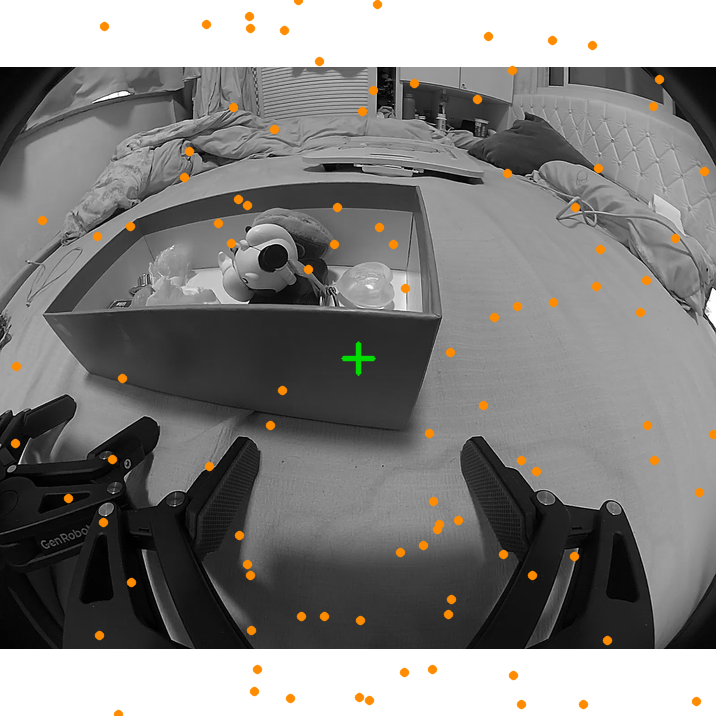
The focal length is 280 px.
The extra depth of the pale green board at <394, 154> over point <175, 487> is 0.36 m.
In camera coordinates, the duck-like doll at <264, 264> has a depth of 0.11 m.
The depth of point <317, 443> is 0.11 m.
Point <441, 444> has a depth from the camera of 0.11 m.
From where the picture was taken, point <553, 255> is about 0.23 m away.
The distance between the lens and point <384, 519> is 0.09 m.
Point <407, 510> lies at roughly 0.09 m from the camera.
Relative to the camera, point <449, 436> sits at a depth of 0.11 m.
